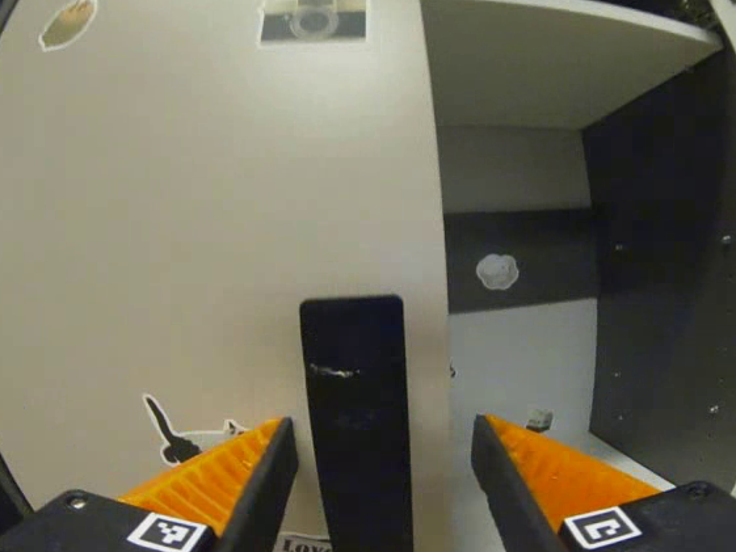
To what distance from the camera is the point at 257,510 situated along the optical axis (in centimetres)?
9.8

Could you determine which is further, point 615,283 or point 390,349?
point 615,283

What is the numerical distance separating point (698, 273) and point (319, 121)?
1.043 feet

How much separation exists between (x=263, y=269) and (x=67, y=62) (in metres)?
0.157

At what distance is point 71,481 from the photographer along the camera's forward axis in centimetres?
15.2

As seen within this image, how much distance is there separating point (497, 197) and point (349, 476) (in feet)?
1.226

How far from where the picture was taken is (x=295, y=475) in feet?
0.495

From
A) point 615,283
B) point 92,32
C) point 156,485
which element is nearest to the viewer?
point 156,485

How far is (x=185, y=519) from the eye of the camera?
0.271ft

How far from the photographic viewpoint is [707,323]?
255 millimetres

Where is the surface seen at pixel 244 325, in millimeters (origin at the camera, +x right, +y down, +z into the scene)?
(-45, 21, 148)

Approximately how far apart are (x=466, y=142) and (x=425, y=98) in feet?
0.960

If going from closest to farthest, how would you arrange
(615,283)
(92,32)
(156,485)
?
(156,485), (92,32), (615,283)

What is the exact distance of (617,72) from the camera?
257mm

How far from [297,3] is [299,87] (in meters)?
0.051

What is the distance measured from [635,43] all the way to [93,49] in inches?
13.09

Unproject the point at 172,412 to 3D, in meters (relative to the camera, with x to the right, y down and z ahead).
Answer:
(-0.079, 0.064, 0.150)

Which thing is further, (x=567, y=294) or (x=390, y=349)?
(x=567, y=294)

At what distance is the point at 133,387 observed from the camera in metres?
0.148

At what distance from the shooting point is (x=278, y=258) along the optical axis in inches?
5.80

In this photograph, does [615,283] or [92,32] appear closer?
[92,32]

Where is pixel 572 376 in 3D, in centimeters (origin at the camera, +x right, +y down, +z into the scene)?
(24.3, 14.3, 44.9)

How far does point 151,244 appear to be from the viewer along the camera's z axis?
145mm
